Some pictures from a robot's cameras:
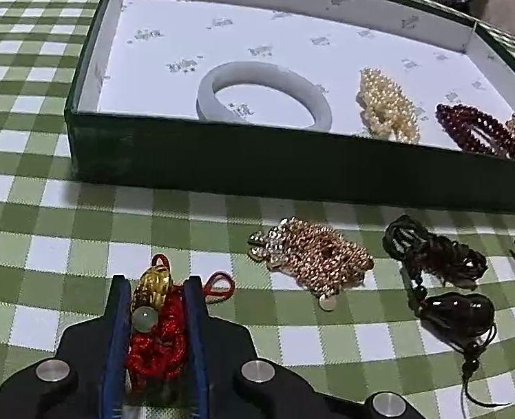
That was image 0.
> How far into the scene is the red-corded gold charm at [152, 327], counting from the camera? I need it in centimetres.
11.2
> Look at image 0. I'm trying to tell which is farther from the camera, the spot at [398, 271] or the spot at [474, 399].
spot at [398, 271]
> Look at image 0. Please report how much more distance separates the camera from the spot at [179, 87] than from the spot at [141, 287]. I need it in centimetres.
9.1
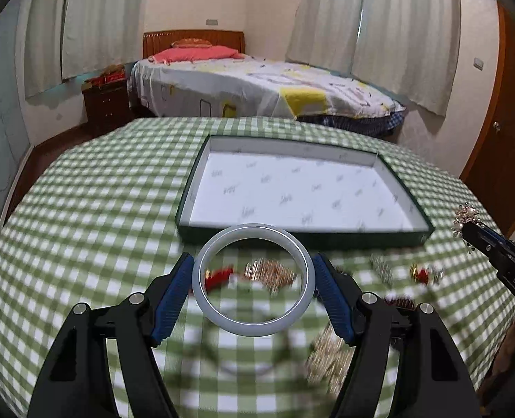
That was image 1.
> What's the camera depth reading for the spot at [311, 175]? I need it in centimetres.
33.2
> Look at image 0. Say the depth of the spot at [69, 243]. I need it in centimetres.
13.8
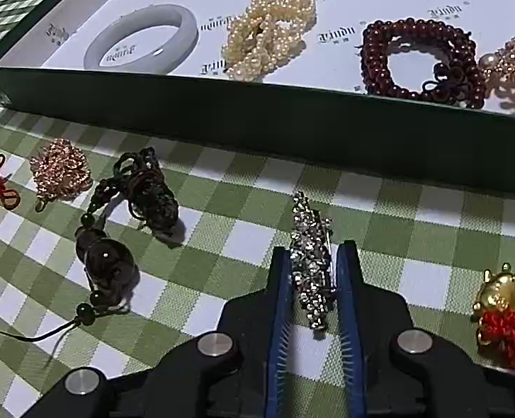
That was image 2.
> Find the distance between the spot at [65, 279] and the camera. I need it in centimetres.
15.4
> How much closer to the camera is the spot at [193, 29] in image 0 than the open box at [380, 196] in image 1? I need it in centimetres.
5.2
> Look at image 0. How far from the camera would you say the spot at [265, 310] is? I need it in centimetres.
14.2
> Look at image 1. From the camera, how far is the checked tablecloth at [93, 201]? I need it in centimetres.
23.9
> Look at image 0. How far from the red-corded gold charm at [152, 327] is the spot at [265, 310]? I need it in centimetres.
4.3
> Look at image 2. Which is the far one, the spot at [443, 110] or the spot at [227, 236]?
spot at [227, 236]
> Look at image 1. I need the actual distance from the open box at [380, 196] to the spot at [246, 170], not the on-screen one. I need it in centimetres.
22.6
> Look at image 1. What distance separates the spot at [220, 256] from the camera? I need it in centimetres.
20.9
